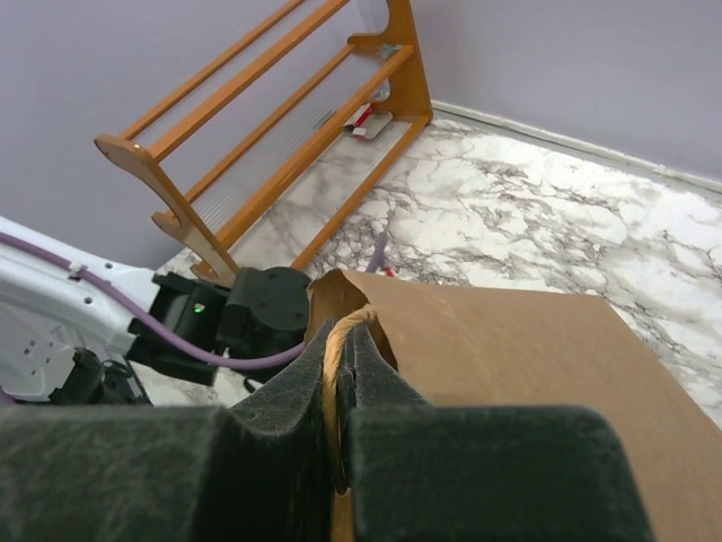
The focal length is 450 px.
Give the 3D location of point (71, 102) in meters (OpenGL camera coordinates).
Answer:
(-0.438, 0.256, -0.659)

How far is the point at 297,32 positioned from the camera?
1.777 feet

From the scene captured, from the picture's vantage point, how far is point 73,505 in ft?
0.097

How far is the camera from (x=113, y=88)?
2.245ft

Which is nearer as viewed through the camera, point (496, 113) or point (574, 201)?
point (574, 201)

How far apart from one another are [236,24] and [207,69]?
0.834 feet

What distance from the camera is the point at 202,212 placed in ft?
2.038

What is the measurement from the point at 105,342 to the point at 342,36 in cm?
77.6

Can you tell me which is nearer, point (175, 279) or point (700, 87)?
point (175, 279)

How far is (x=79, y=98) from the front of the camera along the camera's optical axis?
663mm

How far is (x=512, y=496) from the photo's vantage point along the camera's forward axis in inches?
1.18

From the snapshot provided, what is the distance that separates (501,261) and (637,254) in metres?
0.163

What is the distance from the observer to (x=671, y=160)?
2.003ft

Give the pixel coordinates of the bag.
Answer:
[508, 351]

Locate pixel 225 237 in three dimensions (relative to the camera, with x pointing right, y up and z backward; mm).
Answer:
(-171, 44, -551)

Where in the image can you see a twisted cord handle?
(332, 370)

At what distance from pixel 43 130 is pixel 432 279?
61.4 cm

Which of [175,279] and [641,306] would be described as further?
[641,306]

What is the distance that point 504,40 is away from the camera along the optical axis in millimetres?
682
